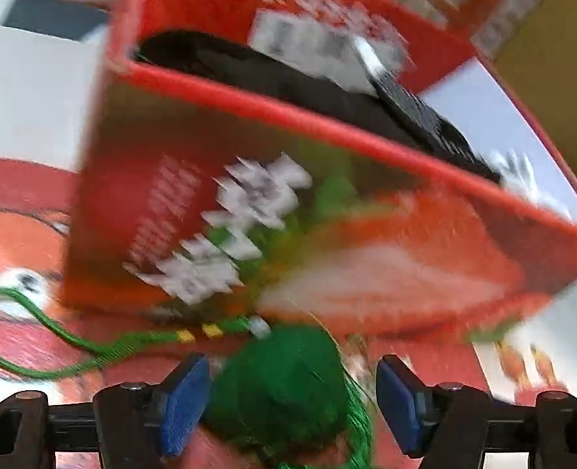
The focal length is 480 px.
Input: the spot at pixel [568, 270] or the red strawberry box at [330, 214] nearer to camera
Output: the red strawberry box at [330, 214]
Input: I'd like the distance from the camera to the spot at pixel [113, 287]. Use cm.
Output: approx. 19.6 centimeters
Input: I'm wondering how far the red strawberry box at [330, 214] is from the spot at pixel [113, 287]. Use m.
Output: approx. 0.097 meters
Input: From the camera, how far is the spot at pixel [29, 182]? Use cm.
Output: approx. 23.1 centimeters
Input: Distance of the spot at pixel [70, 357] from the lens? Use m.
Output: approx. 0.186 meters
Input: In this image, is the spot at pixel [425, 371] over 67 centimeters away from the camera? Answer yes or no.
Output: no
